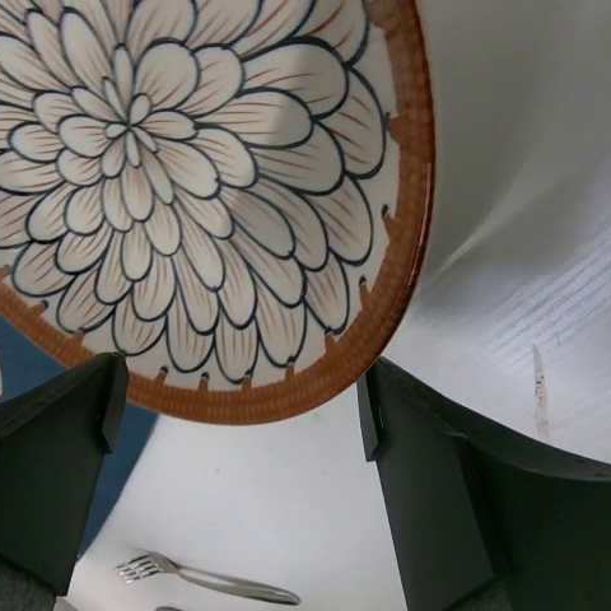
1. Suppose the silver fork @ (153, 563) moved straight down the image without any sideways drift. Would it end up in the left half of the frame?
Yes
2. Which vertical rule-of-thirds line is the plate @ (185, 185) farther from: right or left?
Right
